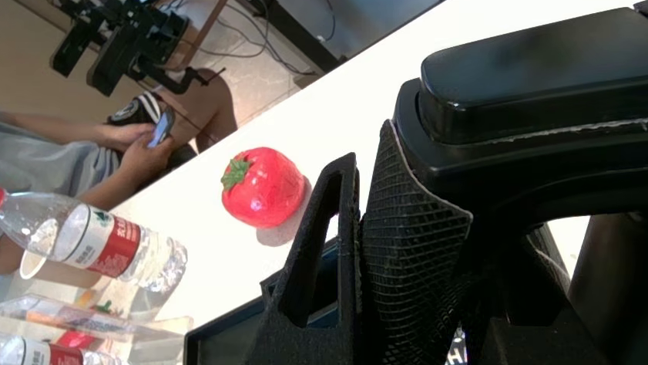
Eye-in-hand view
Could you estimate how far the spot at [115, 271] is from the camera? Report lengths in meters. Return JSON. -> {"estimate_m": 0.539}
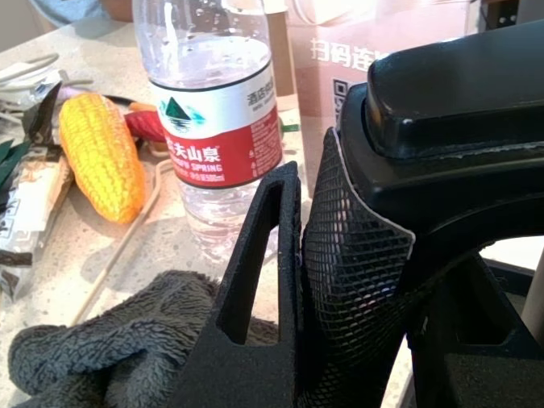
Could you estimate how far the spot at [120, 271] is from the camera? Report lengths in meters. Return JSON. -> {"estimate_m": 0.328}
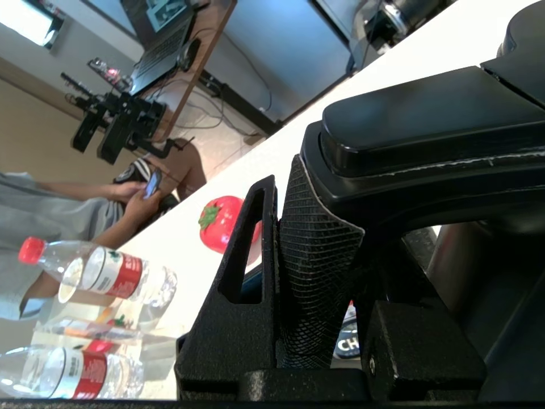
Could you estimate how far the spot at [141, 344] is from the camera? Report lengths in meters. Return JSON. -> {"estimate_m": 0.545}
